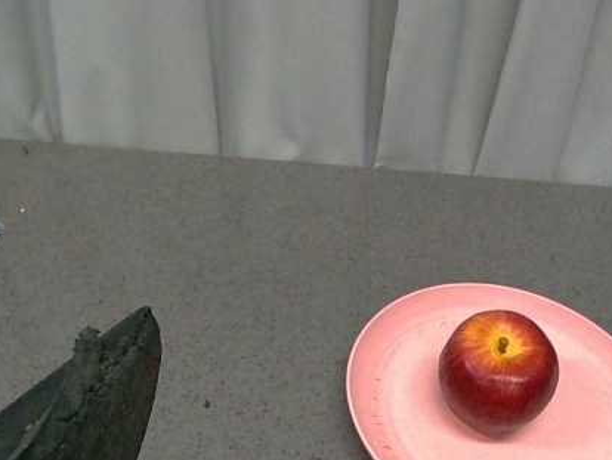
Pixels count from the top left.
Question: Say the depth of the spot at (x=40, y=337).
Answer: About 49.3 cm

Question: Say the depth of the spot at (x=399, y=166).
Answer: About 74.1 cm

Question: Say the depth of the spot at (x=525, y=206).
Answer: About 67.6 cm

Question: Say the depth of the spot at (x=451, y=51).
Answer: About 64.9 cm

Question: Say the depth of the spot at (x=352, y=49).
Answer: About 66.4 cm

Question: Say the depth of the spot at (x=86, y=407).
Answer: About 7.7 cm

Question: How far into the scene is the spot at (x=558, y=65), counting from the camera?
Answer: About 63.7 cm

